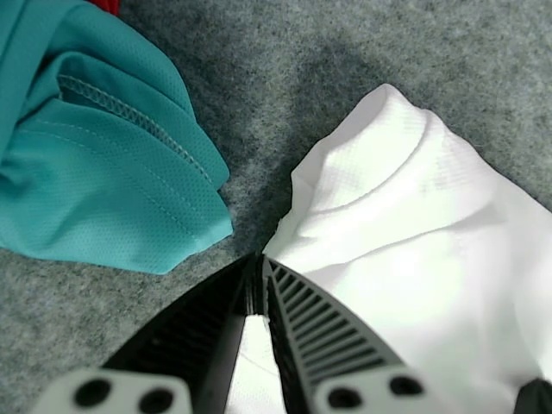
Which is the more faraway one, pixel (x=366, y=182) or pixel (x=121, y=374)?
(A) pixel (x=121, y=374) (B) pixel (x=366, y=182)
=> B
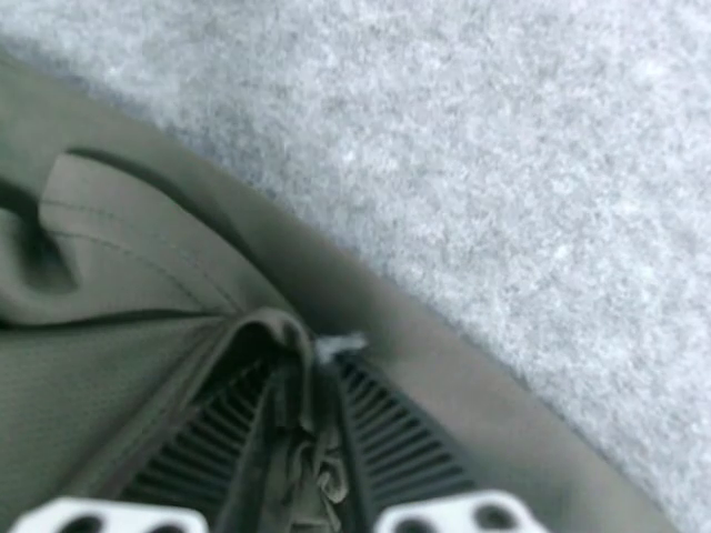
Which is the more faraway one, pixel (x=529, y=258) or pixel (x=414, y=471)?
(A) pixel (x=414, y=471) (B) pixel (x=529, y=258)
=> B
